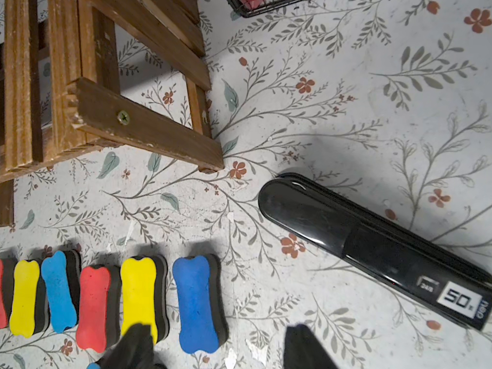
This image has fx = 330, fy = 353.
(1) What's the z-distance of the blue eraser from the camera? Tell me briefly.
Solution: 27.1 cm or so.
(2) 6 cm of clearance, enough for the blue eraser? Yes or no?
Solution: yes
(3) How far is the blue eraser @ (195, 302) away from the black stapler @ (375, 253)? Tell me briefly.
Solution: Estimated: 14.7 cm.
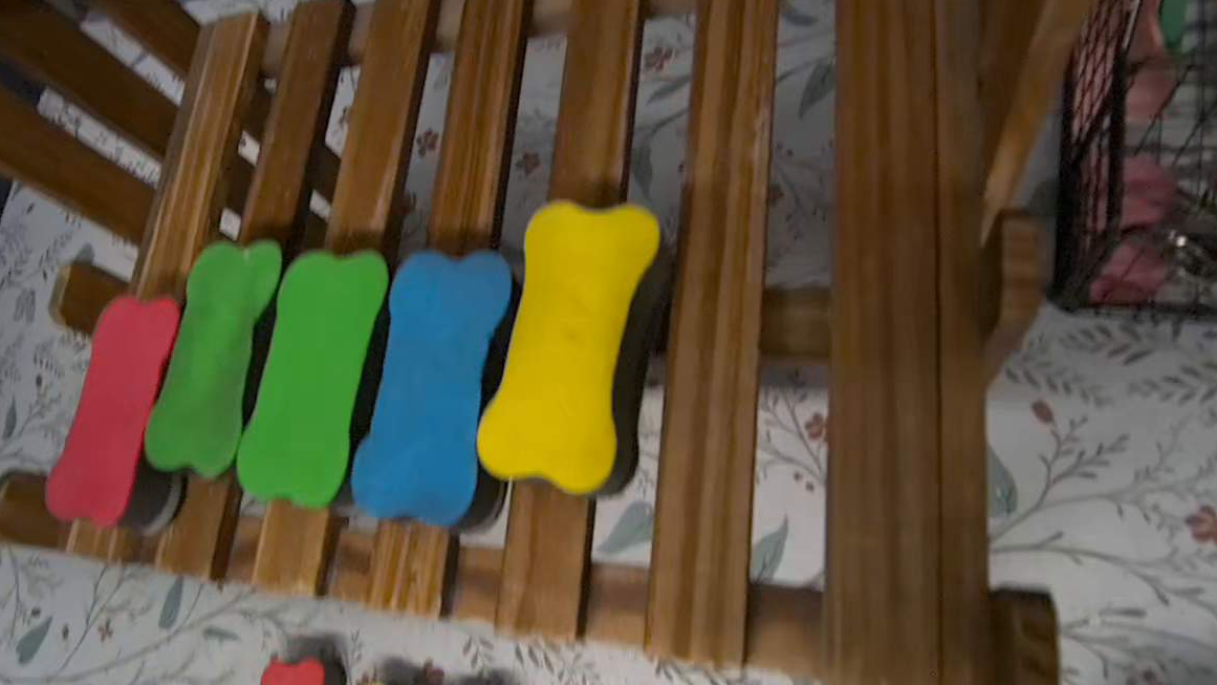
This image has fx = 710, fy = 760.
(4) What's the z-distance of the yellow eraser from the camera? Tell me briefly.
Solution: 17.9 cm or so.
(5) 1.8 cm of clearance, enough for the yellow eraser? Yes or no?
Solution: no
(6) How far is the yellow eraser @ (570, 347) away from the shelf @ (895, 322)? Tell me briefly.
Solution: Estimated: 8.0 cm.
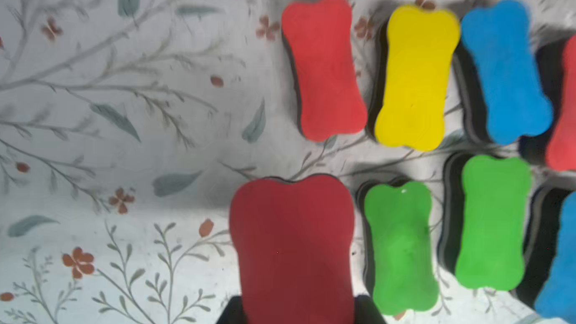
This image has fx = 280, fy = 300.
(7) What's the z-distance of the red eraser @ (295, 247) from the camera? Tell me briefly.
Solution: 8.2 cm or so.
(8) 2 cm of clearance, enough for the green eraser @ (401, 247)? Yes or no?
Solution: no
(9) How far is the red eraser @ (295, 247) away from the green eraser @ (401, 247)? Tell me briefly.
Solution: Estimated: 10.2 cm.
